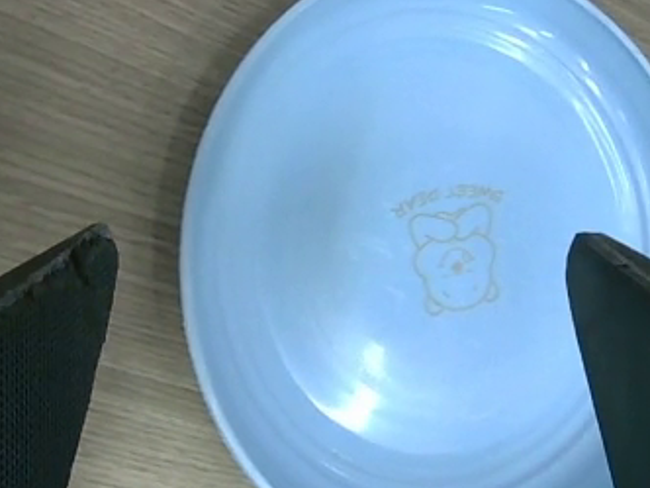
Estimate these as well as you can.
the light blue plate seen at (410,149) approach depth from the fingertips = 9.0 cm
lateral gap from the gripper to the light blue plate = Right by 1.9 cm
